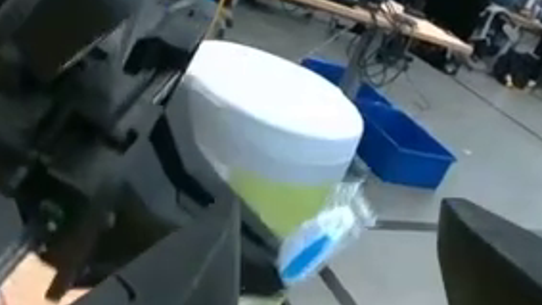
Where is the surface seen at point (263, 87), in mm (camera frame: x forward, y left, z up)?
(314, 4, 33)

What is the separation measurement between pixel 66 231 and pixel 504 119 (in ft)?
16.635

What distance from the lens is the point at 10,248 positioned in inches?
6.05

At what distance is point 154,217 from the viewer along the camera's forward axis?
0.205 meters

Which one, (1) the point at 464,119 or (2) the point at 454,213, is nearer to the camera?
(2) the point at 454,213

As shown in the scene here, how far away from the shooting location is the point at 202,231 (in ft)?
0.298

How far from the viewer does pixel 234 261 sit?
3.80 inches

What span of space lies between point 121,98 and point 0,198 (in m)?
0.064

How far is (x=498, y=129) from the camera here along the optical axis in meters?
4.601

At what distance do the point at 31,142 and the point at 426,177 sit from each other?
3.090m

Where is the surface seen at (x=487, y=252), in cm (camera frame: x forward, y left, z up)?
(8.7, -3.0, -1.4)

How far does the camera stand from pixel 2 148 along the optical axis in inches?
7.46

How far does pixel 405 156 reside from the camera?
3038mm

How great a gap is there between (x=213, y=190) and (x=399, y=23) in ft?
8.649

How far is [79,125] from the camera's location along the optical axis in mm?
200

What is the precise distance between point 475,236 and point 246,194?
0.212 metres

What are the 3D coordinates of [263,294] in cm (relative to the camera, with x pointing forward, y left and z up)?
(23.3, 0.3, -5.2)

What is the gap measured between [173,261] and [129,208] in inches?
4.90

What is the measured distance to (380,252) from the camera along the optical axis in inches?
97.00
